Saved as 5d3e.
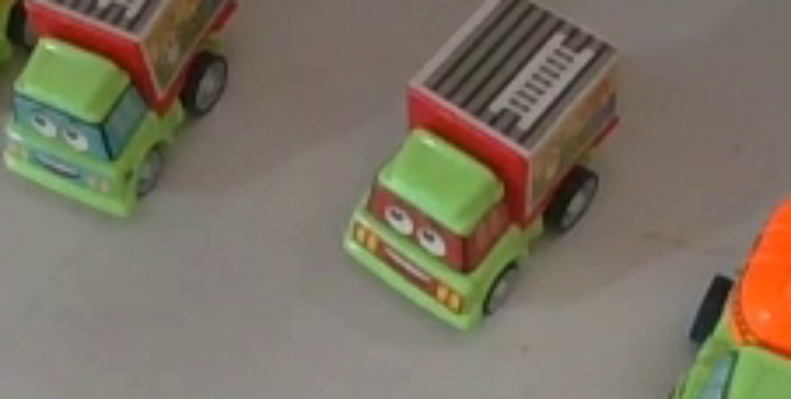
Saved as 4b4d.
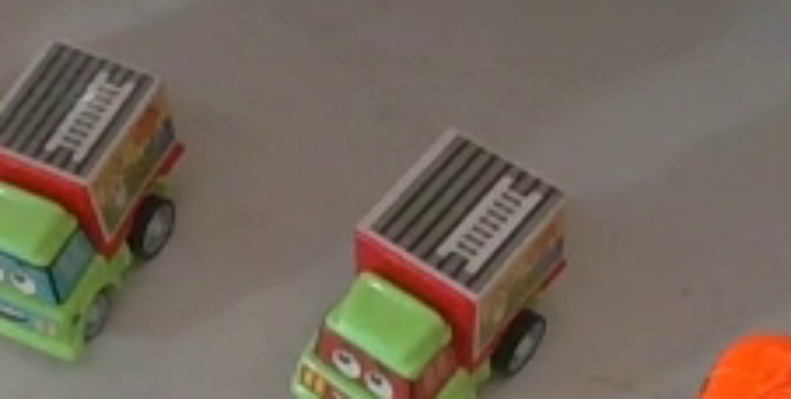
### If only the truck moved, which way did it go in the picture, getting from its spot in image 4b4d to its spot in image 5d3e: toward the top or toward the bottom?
toward the top

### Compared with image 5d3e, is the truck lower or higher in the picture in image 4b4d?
lower

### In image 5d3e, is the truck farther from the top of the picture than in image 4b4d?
no

